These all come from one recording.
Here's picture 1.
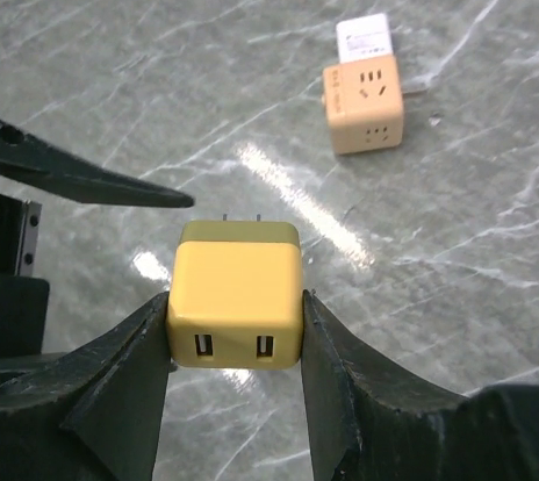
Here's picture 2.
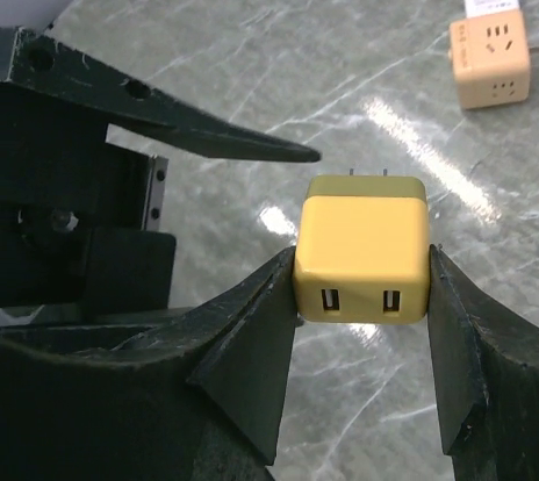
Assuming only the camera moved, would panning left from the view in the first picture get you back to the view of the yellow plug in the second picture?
yes
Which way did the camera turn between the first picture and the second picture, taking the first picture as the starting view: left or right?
left
